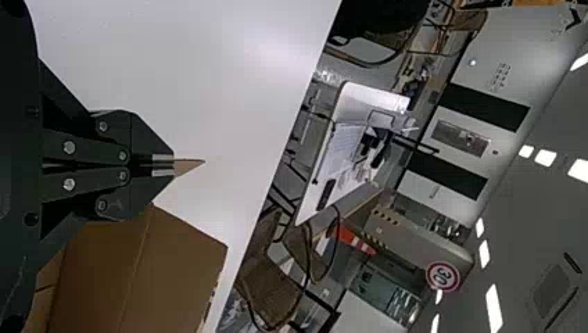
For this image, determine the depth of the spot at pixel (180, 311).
26.2 cm
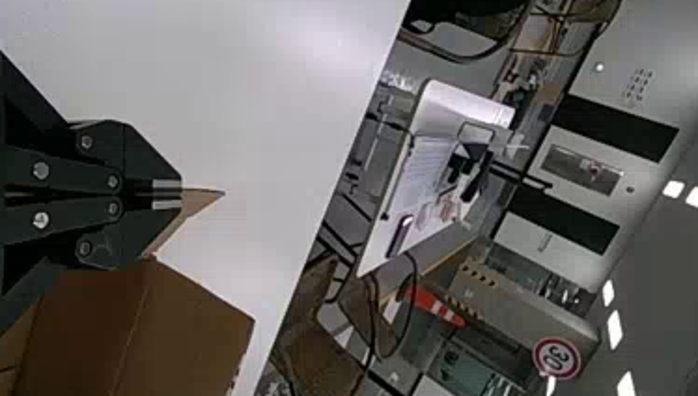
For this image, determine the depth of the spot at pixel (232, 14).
31.7 cm
